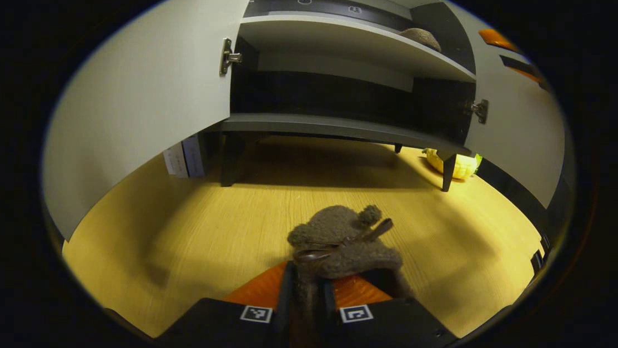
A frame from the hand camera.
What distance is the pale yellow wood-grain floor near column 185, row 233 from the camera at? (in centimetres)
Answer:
Roughly 17.7 centimetres
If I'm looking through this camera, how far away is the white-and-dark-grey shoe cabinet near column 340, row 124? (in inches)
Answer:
Roughly 9.8 inches
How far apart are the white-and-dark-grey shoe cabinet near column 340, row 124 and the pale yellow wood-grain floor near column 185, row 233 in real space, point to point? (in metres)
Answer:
Roughly 0.277 metres
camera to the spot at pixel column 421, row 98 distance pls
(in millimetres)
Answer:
Roughly 405 millimetres
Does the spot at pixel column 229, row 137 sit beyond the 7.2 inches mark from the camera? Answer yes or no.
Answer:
Yes
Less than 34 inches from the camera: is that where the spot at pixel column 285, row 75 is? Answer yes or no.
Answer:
Yes
